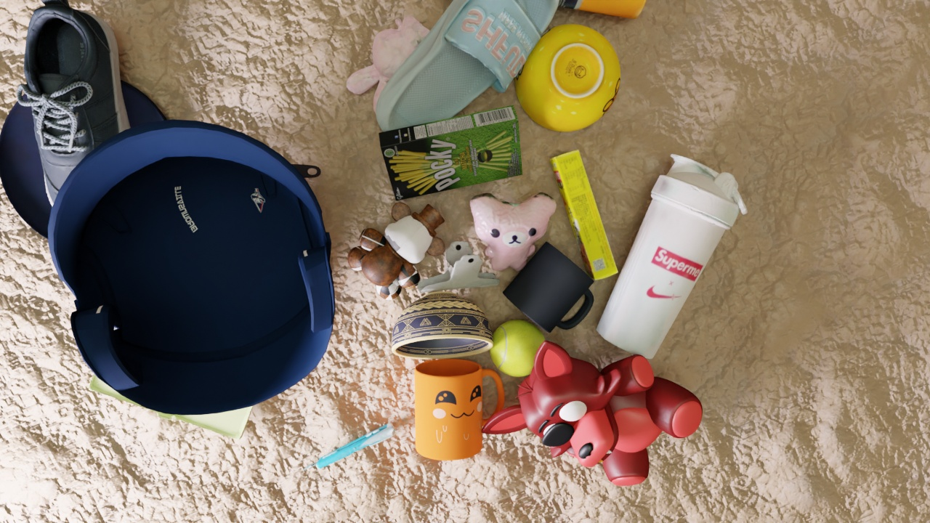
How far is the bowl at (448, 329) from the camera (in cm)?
74.8
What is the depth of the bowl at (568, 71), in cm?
73.2
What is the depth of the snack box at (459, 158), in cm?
73.6
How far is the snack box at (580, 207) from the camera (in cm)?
76.5
